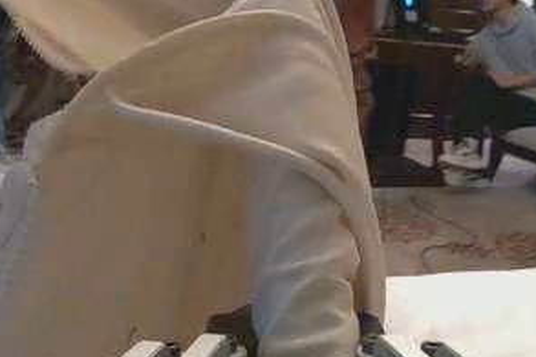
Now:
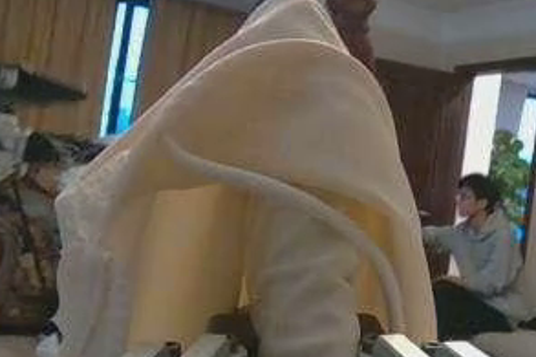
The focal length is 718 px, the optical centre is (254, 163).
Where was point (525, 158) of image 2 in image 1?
out of view
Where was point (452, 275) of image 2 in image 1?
[494, 73]
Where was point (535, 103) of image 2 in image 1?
out of view
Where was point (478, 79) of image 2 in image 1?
out of view
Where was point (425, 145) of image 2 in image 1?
out of view
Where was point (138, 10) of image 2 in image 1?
out of view
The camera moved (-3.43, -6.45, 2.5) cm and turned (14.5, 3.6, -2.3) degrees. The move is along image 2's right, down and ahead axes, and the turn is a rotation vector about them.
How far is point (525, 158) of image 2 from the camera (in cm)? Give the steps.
Match in image 1: out of view, so can't triangulate
Depth by eye ≈ 481.8 cm
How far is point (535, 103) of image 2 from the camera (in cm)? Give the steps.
Match in image 1: out of view, so can't triangulate
Depth by eye ≈ 479.6 cm
